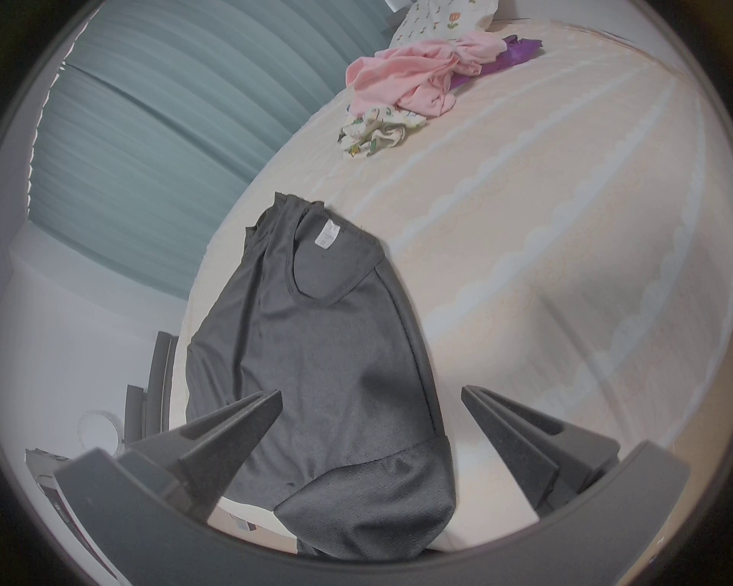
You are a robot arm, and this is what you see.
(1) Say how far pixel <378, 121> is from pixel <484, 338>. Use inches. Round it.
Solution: 11 inches
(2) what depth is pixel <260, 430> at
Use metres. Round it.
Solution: 0.07 metres
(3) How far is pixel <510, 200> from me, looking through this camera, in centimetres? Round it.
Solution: 12 centimetres
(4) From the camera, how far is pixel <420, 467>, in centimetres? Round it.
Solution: 9 centimetres
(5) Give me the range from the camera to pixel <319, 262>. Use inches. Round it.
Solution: 8 inches
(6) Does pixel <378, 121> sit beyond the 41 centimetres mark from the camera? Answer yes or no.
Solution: no
